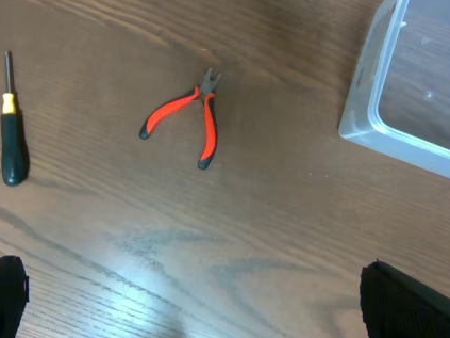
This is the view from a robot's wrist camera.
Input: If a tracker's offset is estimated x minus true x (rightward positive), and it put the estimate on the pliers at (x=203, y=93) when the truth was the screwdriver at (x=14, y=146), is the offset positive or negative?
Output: Positive
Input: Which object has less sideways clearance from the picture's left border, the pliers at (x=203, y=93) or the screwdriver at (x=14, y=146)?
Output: The screwdriver
